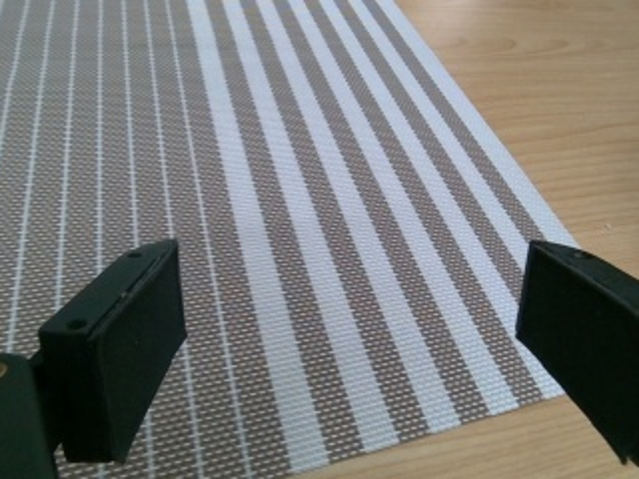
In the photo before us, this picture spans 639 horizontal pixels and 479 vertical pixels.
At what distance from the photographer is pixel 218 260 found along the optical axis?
159 millimetres

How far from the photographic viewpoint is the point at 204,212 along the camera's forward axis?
0.17m

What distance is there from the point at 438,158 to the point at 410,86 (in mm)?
60

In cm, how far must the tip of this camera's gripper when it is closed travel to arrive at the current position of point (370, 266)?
5.7

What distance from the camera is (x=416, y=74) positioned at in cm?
26.0

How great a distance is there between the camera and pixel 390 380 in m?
0.14

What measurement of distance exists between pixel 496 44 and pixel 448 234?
19.4 cm

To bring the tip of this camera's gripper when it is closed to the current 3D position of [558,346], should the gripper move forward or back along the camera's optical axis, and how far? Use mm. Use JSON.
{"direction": "back", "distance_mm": 26}

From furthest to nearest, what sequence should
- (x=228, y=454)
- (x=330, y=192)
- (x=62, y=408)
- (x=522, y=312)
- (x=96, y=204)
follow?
(x=330, y=192), (x=96, y=204), (x=228, y=454), (x=522, y=312), (x=62, y=408)

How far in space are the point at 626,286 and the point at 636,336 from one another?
11mm

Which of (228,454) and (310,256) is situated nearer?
(228,454)

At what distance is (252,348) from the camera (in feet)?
0.46

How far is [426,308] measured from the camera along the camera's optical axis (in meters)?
0.16

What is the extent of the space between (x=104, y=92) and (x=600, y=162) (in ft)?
0.86

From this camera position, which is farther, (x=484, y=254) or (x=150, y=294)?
(x=484, y=254)

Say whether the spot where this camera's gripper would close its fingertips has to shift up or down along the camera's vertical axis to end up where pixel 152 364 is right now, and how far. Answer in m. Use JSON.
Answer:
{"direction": "down", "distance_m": 0.017}

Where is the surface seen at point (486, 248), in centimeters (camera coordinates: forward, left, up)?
(18.5, -7.1, -0.4)

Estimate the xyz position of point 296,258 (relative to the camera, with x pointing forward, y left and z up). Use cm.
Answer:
(16.5, 0.9, -0.7)

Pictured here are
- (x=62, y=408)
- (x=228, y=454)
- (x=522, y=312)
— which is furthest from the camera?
(x=228, y=454)

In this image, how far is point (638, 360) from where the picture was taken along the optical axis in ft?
0.22

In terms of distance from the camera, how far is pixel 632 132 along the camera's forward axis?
0.27 meters

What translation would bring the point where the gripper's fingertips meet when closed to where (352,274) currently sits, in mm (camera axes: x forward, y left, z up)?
(52, -4, -7)

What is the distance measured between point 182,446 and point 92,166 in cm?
11.7

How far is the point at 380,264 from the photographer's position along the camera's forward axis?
0.17 metres

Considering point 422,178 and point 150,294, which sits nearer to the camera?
point 150,294

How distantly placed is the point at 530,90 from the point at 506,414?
0.21 meters

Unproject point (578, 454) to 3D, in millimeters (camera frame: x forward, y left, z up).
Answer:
(140, -83, -69)
